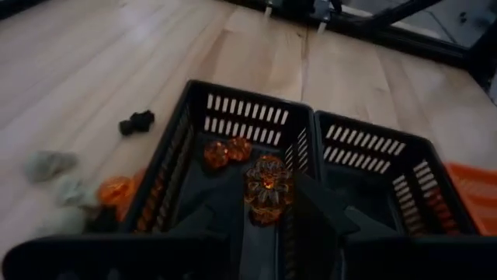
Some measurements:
The distance from the camera to the orange pumpkin near column 268, row 189 comes out to 10.6 cm.
A gripper closing on the black trinket near column 137, row 122 needs an opening of about 1.9 cm.
A straight line from the black trinket near column 137, row 122 to the orange pumpkin near column 268, row 189 would be 17.8 cm long.
